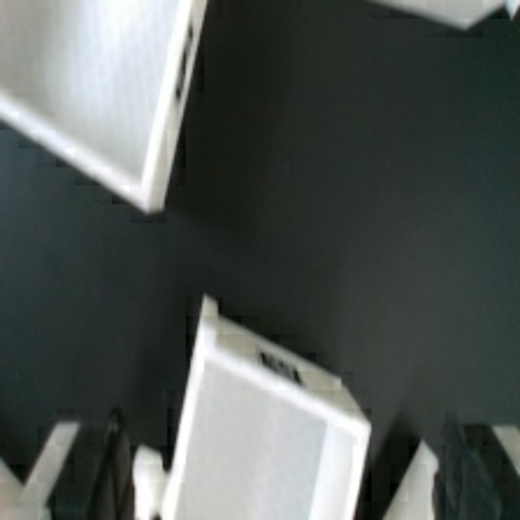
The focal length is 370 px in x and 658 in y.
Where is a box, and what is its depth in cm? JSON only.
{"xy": [265, 432], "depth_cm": 20.7}
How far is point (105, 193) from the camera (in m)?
0.193
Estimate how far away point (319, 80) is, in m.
0.206
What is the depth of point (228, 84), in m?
0.199
